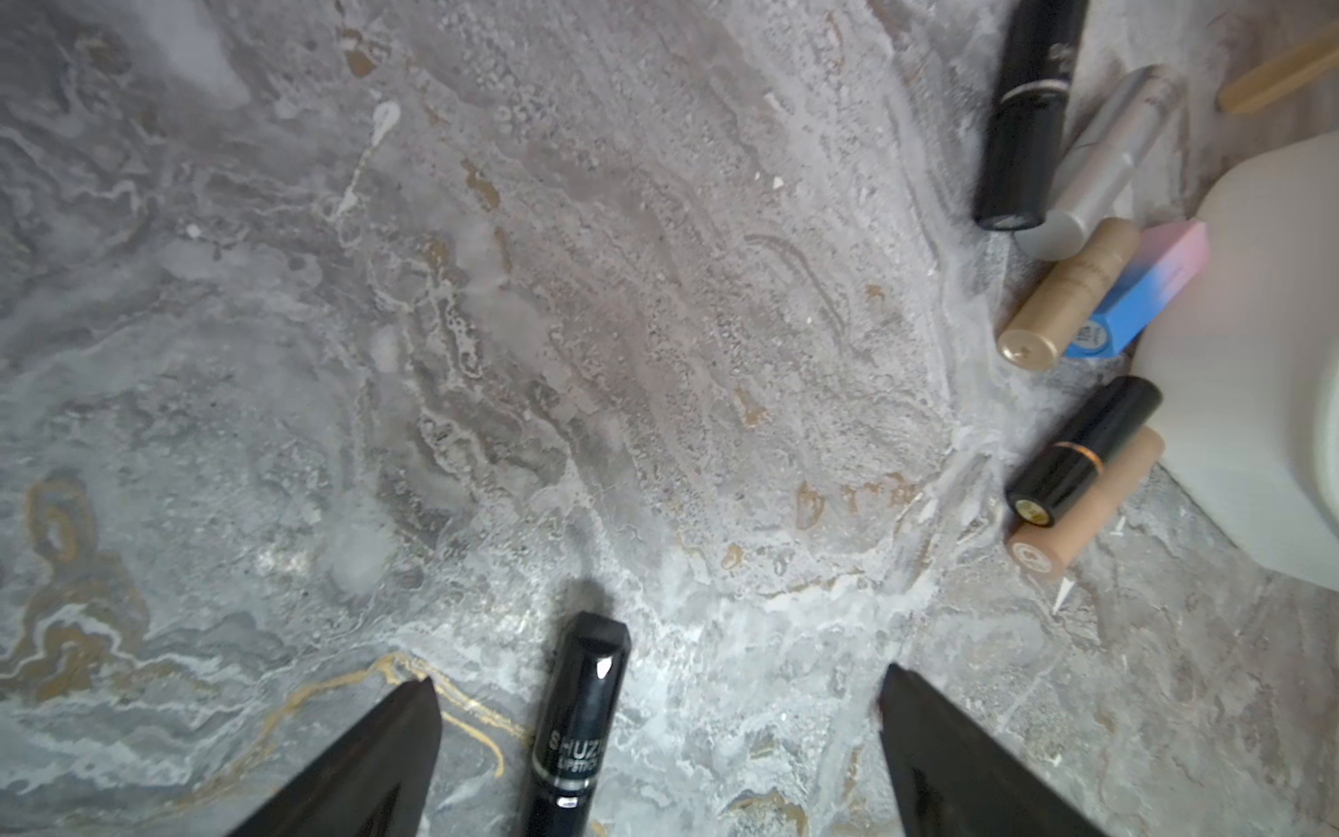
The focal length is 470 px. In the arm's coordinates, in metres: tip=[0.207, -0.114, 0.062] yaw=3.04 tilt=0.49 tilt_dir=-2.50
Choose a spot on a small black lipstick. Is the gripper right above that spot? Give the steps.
Small black lipstick: pixel (583, 687)
Going straight down, the gripper lands at: (597, 584)
Offset right in the image ≈ -0.008 m
Offset up in the image ≈ -0.018 m
Image right, in the arm's axes = (cos(yaw), sin(yaw)) = (cos(3.04), sin(3.04)) = (-0.995, 0.101)
Image up, in the arm's axes = (-sin(yaw), cos(yaw)) = (-0.101, -0.995)
Move = offset right × image right + offset up × image up = -0.008 × (-0.995, 0.101) + (-0.018) × (-0.101, -0.995) = (0.010, 0.017) m
Goal = tip + move = (0.207, -0.114) + (0.010, 0.017) = (0.217, -0.097) m
Distance to move = √(0.010² + 0.017²) = 0.01972 m
Lined up (within 0.02 m)? 0.01972 < 0.02, so yes
